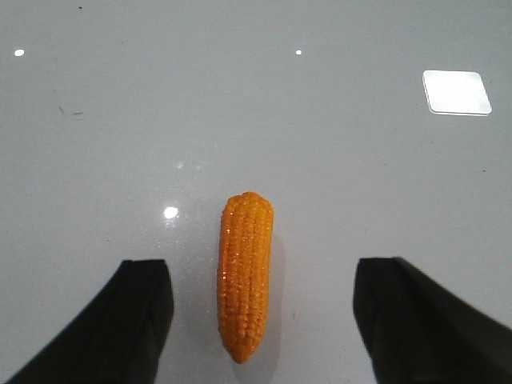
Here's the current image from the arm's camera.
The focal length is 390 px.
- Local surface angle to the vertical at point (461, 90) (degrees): 89
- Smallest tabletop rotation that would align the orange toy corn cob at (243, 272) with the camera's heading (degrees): 4
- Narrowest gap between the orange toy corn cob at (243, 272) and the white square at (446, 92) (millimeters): 243
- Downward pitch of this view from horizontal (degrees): 57
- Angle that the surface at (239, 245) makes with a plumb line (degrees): 85
